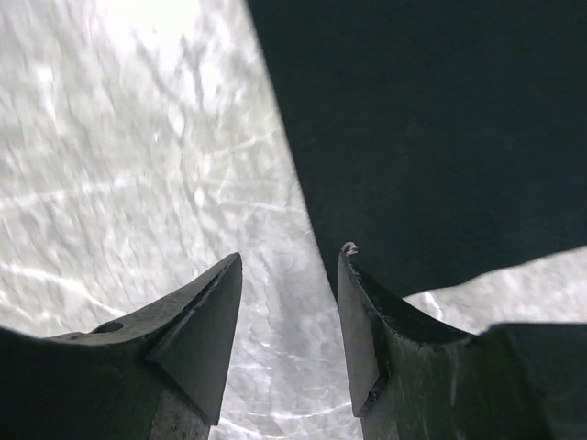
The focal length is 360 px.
- lens-to-point at (342, 143) distance (centimetres): 17.8
- camera range to the point at (429, 210) (centimetres): 18.9
- the point at (461, 51) depth (from camera) (centimetres): 16.6
